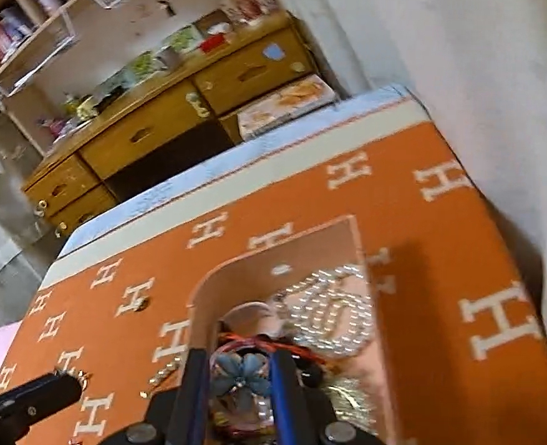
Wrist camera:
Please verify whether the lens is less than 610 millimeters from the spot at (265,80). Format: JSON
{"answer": false}
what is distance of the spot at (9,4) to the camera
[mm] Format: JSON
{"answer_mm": 1180}
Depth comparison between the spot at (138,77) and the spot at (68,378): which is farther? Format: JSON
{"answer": "spot at (138,77)"}
